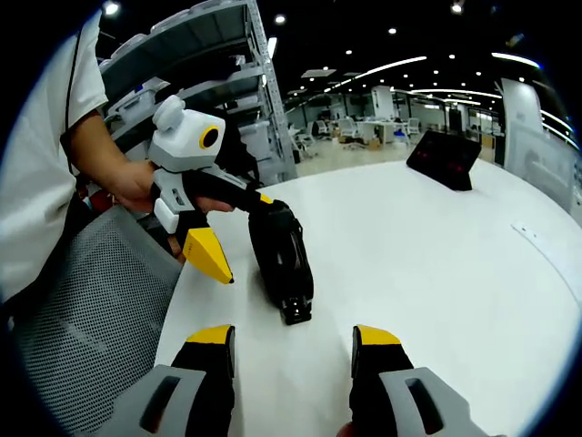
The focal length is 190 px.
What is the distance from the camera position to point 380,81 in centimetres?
408.9

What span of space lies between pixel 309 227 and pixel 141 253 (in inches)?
10.69

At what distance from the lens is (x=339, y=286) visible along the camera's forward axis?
0.639 feet

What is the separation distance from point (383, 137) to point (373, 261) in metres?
4.820

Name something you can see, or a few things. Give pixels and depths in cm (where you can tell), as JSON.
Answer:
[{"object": "tape measure", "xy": [281, 259], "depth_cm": 16.9}, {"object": "grey mesh chair", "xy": [91, 309]}]

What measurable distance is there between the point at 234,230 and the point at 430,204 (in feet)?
1.229

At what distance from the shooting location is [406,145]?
3.901 metres

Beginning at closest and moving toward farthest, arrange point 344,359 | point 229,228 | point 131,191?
point 344,359 → point 131,191 → point 229,228

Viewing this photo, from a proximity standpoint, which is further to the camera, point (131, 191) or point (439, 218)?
point (439, 218)

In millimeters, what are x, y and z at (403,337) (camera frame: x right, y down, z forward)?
(94, 91, 127)

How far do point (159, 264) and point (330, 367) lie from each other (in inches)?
10.95

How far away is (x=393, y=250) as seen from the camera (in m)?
0.219

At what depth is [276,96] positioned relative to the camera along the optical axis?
2.524 feet

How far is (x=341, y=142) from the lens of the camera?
4727 millimetres

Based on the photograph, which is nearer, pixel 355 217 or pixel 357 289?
pixel 357 289

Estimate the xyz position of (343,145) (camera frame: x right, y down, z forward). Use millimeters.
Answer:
(1286, -2214, 4554)

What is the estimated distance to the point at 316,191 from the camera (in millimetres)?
432

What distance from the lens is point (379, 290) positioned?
176 mm
